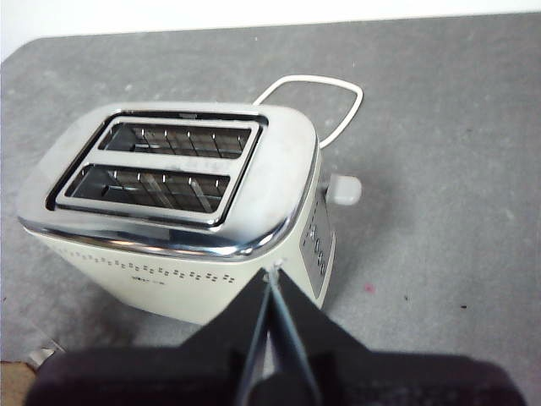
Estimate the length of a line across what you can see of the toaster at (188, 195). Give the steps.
Physical span ≈ 22.2 cm
Edges: (186, 319), (191, 102)
Apparent span = √((191 - 186)² + (319 - 102)²) = 217 px
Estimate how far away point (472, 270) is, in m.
0.399
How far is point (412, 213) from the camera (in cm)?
45.4
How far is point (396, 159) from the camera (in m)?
0.508
